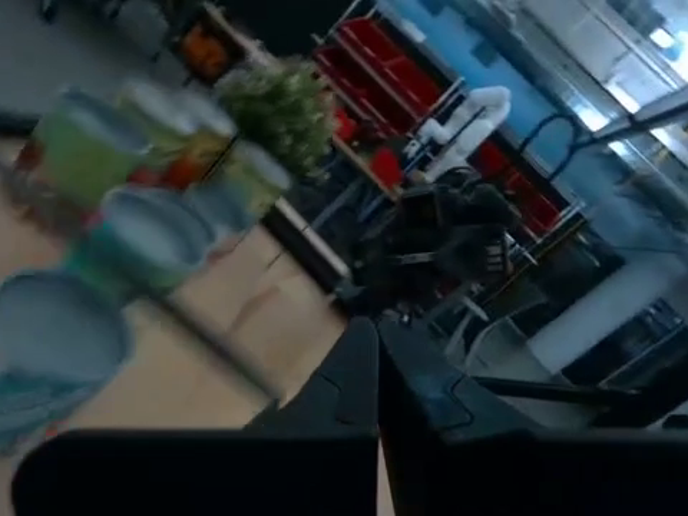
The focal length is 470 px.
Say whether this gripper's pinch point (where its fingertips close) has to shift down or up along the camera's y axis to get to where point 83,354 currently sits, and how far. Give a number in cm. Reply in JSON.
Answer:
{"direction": "down", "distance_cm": 2.3}

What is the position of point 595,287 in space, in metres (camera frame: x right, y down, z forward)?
(2.150, 0.252, 3.988)

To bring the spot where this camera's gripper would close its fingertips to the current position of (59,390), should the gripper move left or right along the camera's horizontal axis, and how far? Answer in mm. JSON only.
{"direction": "left", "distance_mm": 125}

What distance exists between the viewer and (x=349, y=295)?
72.8 cm

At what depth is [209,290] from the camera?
412mm

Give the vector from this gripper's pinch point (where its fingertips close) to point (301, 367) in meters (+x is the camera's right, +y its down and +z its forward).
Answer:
(-0.056, 0.104, 0.413)

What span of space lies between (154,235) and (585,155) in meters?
4.22

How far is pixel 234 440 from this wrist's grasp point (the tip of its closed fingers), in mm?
77

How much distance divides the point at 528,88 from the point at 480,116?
5.841 ft

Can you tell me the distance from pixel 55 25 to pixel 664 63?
3945 mm

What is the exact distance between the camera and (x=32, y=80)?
2.17 metres

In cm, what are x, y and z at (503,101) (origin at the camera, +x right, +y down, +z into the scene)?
(77.6, -76.3, 227.2)

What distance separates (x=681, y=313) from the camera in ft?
12.63

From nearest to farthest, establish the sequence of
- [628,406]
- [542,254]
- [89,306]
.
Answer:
1. [89,306]
2. [628,406]
3. [542,254]

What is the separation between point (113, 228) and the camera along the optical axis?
0.23m

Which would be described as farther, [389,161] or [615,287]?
[615,287]

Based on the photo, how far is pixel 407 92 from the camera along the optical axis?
10.873ft

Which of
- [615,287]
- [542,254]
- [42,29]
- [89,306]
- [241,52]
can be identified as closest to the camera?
[89,306]

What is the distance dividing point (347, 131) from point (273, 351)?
8.442 ft

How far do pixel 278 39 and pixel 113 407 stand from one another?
3.45 meters

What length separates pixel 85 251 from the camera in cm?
24.2

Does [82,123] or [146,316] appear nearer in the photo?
[82,123]

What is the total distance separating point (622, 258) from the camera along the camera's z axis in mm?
3911

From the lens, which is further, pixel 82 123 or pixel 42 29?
pixel 42 29

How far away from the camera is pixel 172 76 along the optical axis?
350.5 centimetres

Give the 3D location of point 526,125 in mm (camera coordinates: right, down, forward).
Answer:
(1482, -1076, 3794)

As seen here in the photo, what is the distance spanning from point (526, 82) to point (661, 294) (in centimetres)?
207.5
